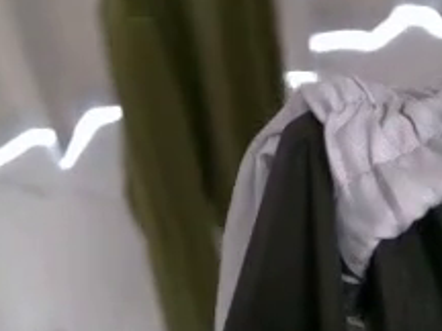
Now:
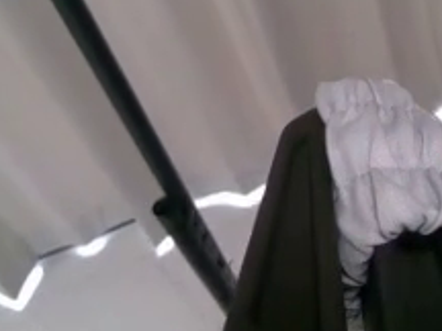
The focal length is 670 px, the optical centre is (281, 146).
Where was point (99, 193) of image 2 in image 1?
out of view
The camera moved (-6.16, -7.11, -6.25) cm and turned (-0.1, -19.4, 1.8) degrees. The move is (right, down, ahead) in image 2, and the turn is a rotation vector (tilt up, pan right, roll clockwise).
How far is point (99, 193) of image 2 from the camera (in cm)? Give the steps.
Same point in image 1: out of view, so can't triangulate
Estimated depth ≈ 146.8 cm
